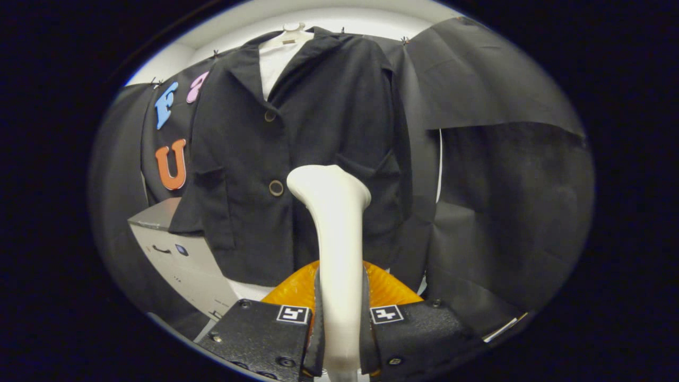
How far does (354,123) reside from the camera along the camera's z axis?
23.0 cm

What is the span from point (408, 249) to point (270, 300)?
0.947 metres

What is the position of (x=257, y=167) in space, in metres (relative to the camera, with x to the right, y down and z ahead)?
(-0.123, -0.041, 0.218)

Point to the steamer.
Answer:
(333, 223)

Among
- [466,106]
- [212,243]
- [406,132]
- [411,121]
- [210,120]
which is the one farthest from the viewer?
[411,121]

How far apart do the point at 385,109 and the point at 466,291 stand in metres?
0.950

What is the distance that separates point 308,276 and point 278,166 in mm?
171

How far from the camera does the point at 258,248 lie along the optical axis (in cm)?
23.6

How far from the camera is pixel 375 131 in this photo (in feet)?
0.763

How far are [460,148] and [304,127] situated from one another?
2.201 ft

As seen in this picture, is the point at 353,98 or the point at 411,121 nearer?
the point at 353,98

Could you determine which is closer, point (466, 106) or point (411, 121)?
point (466, 106)

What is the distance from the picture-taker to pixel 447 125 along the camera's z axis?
1.709 feet

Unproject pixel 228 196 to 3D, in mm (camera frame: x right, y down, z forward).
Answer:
(-177, 4, 217)

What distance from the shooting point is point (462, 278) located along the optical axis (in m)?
0.576

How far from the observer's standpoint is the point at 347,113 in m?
0.227

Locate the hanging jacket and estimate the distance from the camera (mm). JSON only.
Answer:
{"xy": [313, 143], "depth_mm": 227}

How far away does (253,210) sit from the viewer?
0.742ft

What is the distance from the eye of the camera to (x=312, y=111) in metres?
0.221
